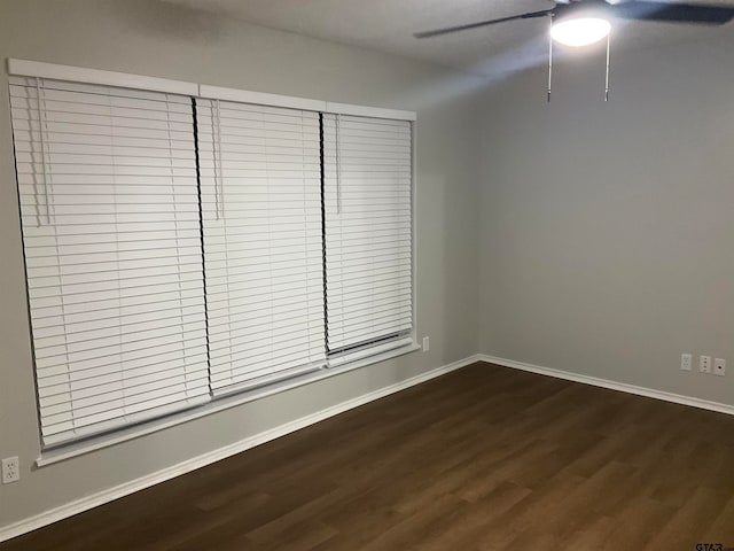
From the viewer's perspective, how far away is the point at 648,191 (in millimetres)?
3977

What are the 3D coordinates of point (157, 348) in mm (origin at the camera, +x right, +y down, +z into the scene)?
(-1066, 371, 2943)

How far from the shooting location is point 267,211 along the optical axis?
3354 mm

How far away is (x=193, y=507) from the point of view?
9.04 ft

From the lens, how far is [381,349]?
4152 millimetres

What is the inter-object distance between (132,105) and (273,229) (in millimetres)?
1009

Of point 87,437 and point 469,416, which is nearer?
point 87,437

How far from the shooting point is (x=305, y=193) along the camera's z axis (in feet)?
11.6

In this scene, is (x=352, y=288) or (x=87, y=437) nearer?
(x=87, y=437)

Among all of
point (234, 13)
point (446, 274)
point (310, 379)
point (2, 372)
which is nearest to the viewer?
point (2, 372)

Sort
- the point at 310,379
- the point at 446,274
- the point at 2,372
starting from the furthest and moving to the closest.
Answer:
1. the point at 446,274
2. the point at 310,379
3. the point at 2,372

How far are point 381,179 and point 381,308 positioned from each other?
91cm

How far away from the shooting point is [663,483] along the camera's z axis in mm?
2908

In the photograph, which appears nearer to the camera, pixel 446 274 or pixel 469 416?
pixel 469 416

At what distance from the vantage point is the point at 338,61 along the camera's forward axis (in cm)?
364

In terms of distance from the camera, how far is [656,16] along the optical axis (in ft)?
8.33

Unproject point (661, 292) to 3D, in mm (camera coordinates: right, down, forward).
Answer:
(2038, 115, 4004)

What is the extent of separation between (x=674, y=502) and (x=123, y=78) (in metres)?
3.27

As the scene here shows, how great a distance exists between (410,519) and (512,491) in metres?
0.57

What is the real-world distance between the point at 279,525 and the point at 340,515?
279mm

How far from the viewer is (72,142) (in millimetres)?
2592

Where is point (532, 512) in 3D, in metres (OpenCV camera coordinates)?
(0.77, 1.09, 2.67)

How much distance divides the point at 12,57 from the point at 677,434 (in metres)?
3.98
